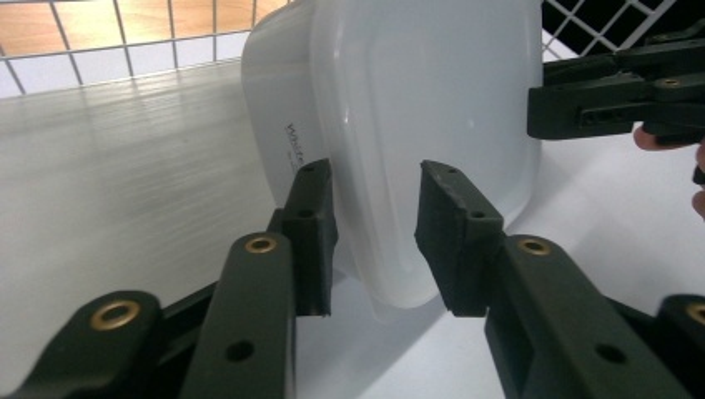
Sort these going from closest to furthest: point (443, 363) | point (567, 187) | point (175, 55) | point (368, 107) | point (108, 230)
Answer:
point (368, 107) < point (108, 230) < point (443, 363) < point (175, 55) < point (567, 187)

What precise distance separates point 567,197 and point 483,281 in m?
0.24

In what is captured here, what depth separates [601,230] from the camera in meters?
0.27

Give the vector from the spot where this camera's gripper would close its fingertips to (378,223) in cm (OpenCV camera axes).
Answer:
(-0.2, 0.6, 0.3)

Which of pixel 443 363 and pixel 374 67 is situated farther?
pixel 443 363

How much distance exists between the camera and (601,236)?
0.857 feet

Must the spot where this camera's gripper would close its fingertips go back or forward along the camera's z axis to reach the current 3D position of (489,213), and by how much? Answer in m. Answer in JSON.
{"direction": "back", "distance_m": 0.034}

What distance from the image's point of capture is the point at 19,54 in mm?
189

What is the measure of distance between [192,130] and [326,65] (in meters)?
0.12

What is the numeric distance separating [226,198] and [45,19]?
16.6 centimetres

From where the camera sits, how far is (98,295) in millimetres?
136

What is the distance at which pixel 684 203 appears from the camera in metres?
0.32

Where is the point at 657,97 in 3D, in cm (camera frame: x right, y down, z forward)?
(12.2, -4.1, 14.3)

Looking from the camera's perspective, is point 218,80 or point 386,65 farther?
point 218,80

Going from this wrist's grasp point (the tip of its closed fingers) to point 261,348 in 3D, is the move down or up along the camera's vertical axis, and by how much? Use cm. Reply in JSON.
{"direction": "down", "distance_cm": 1.9}

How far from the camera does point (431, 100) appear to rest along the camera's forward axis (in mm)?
129

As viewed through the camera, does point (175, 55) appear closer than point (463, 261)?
No

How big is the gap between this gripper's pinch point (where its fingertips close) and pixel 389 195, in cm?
0.7

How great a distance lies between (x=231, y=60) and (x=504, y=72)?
0.17m

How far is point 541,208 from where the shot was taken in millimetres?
260

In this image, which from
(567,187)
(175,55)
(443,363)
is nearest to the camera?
(443,363)

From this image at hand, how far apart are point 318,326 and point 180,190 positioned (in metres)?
0.09

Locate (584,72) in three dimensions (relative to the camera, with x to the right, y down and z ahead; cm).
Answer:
(11.3, -6.2, 17.4)

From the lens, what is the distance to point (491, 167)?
0.17 meters

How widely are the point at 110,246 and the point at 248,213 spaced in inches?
2.26

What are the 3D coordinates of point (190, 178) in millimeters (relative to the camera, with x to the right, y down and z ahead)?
(-79, -10, 175)

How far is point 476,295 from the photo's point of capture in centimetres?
8.4
